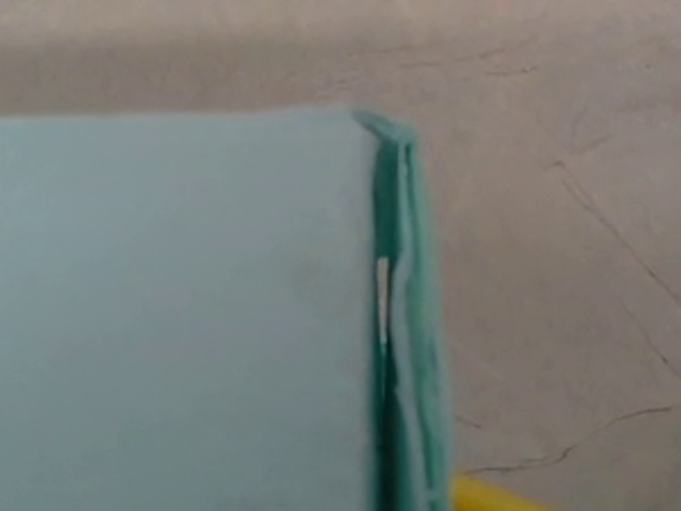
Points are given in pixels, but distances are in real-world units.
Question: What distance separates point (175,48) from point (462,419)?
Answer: 110 millimeters

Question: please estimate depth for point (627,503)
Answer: 157 millimeters

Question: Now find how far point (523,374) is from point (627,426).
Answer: 20 millimeters

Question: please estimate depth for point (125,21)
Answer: 217 millimeters

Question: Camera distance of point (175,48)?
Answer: 211 millimeters

